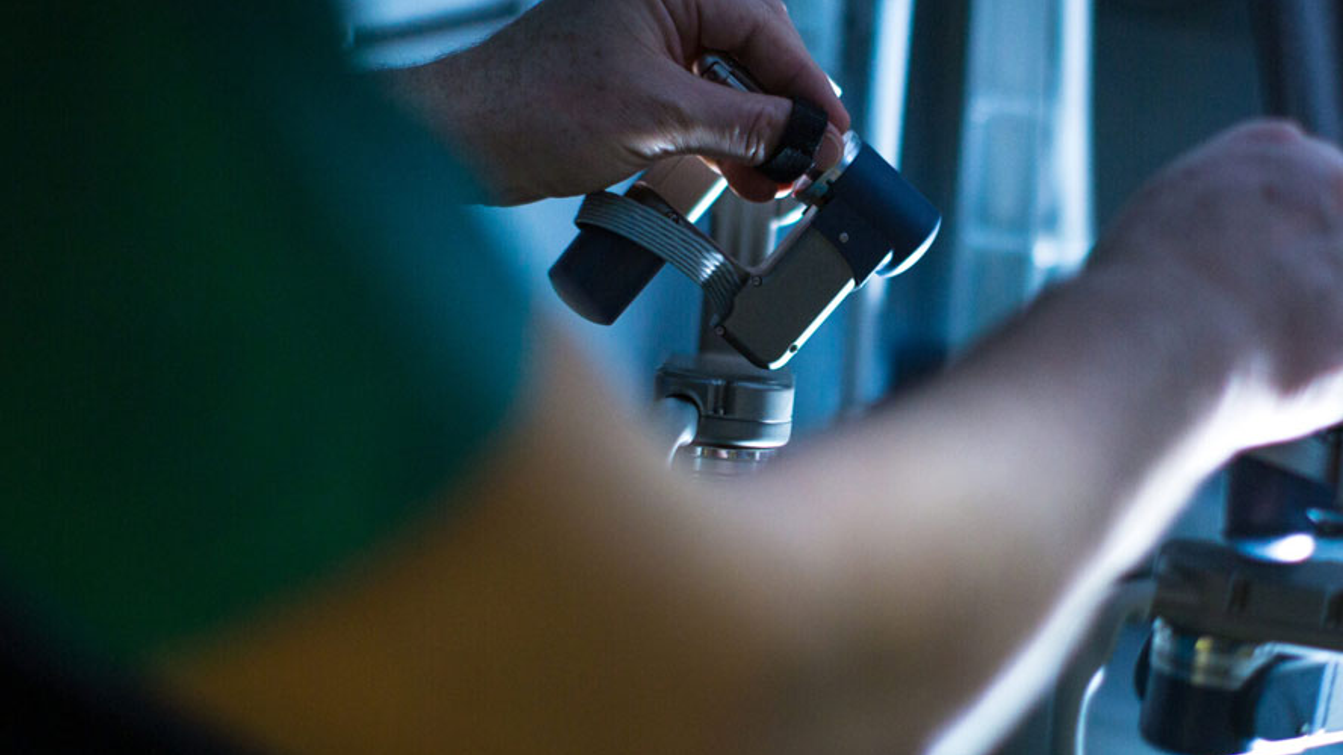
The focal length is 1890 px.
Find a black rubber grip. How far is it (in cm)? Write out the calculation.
Position in the image: (605, 270)
Edges: (573, 310), (661, 197)
Apparent span = sqrt((661 - 573)^2 + (310 - 197)^2) = 143 px
Real span: about 5.6 cm
Depth = focal length * real span / apparent span = 1890 * 5.6 / 143 = 74.0 cm
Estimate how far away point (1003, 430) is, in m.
0.527
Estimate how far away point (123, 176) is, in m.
0.425
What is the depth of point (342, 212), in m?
0.434
